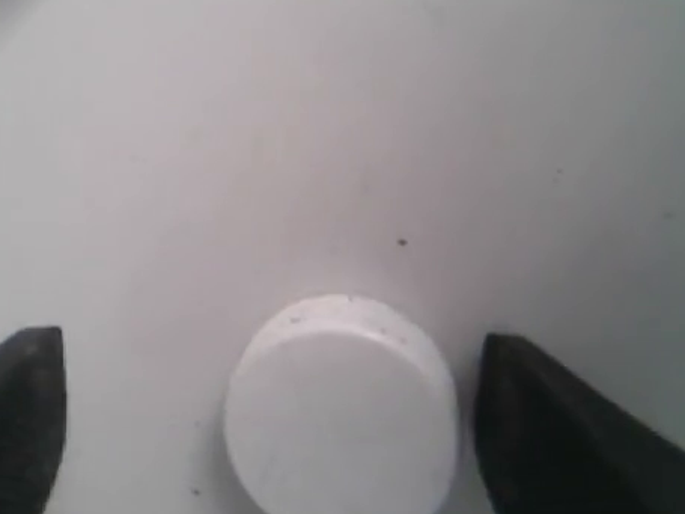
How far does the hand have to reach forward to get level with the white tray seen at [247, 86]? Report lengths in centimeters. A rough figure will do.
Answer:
3 cm.
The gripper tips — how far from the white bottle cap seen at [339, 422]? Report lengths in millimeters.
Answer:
15 mm.
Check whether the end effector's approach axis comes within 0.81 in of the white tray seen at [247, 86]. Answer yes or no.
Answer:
No.
